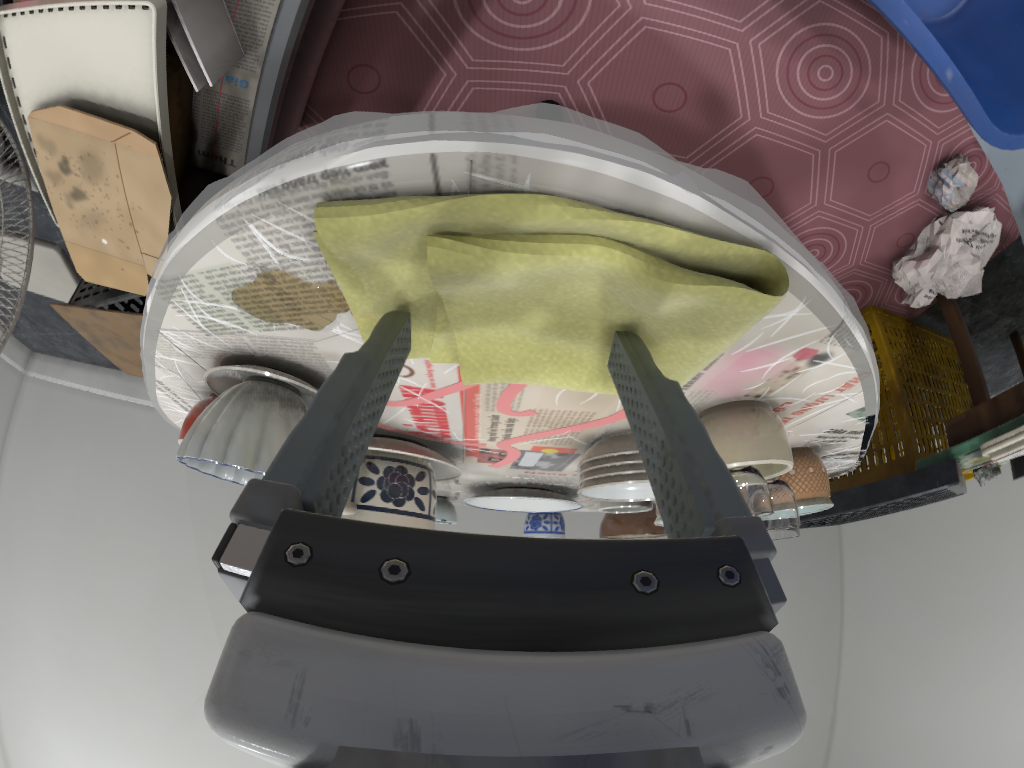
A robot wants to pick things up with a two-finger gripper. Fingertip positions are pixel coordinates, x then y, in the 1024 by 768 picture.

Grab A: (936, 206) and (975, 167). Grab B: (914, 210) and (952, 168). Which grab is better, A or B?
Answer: A

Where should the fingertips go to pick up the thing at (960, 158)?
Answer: [[934, 200], [971, 158]]

